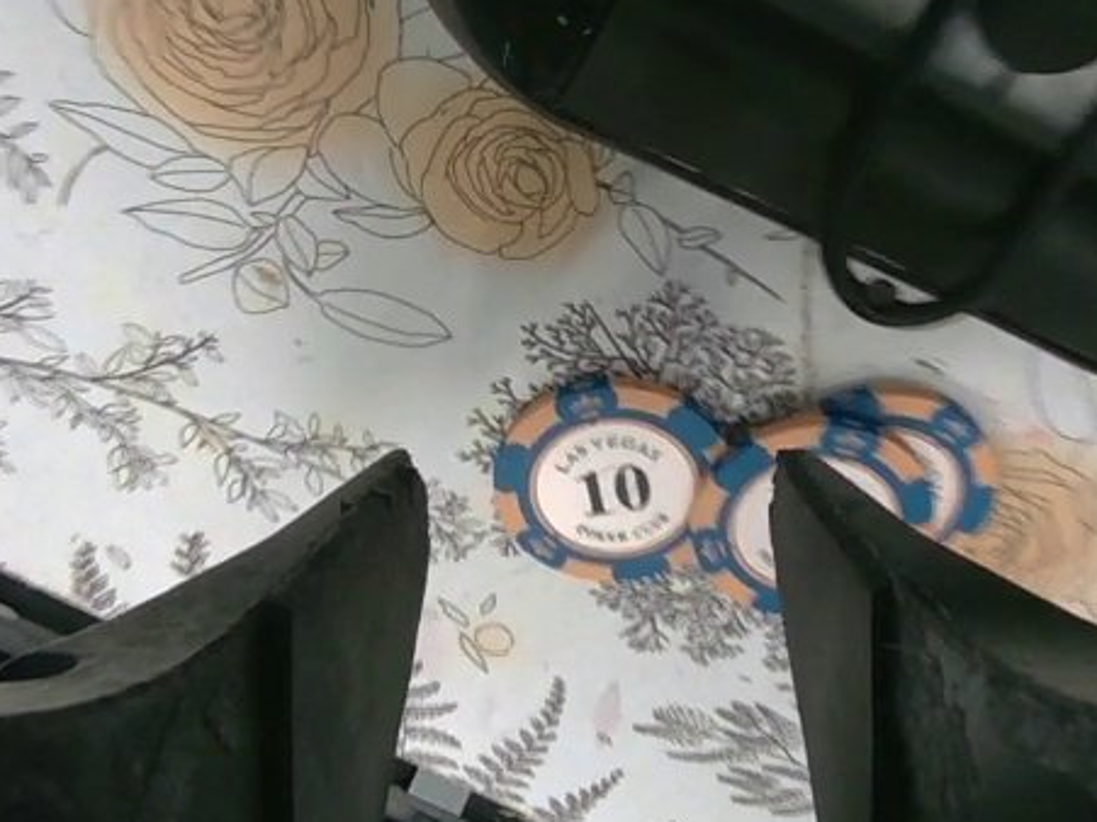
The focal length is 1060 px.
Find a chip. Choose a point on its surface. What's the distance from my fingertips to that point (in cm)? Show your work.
Where the fingertips would meet: at (597, 469), depth ≈ 14.9 cm
Chip: at (611, 448), depth ≈ 17.0 cm
Forward = object depth - fingertip depth = 17.0 - 14.9 = 2.1 cm
Right of the fingertips ≈ 0.2 cm
Down from the fingertips ≈ -0.1 cm
Straight-line distance = √(forward² + right² + down²) = √(2.1² + 0.2² + (-0.1)²) = 2.1 cm
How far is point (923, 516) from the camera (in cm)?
17.6
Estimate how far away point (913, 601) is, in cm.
8.8
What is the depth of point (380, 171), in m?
0.151
